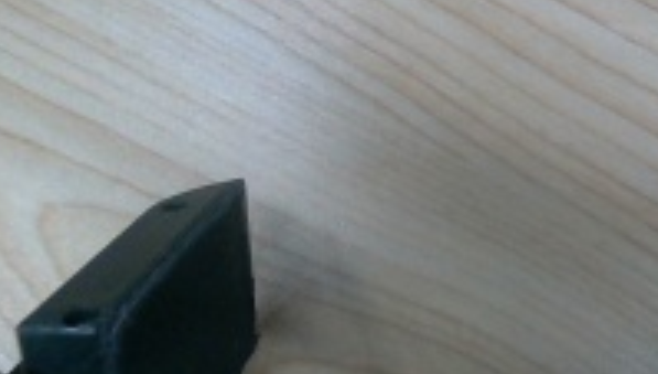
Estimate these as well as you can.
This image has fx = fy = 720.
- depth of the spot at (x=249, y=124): 12.3 cm
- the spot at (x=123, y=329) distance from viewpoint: 6.5 cm
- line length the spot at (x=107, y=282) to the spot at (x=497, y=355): 5.4 cm
